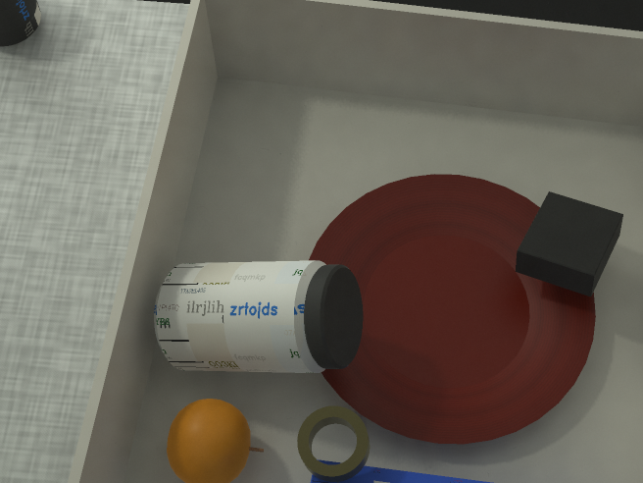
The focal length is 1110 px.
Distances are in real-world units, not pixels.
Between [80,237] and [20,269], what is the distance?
0.177 feet

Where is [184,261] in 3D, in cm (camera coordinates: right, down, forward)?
(-11.0, 1.6, 89.5)

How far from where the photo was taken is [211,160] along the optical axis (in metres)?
0.939

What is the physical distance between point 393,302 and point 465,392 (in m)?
0.091

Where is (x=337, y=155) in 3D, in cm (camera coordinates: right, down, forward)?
(1.4, -7.3, 93.9)

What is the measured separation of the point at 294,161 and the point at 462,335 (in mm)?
209

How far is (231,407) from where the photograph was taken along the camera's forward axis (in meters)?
0.787

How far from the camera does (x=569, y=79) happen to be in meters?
0.905

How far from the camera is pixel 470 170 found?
93.1 cm

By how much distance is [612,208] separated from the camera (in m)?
0.912

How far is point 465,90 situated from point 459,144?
0.046 metres

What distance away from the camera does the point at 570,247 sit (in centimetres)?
82.9

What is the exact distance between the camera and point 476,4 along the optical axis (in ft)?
7.077

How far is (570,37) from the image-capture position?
33.82 inches

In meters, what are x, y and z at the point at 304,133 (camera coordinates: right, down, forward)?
(-0.015, -0.093, 0.950)

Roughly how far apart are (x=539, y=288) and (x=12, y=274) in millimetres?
420

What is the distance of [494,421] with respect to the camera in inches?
31.99
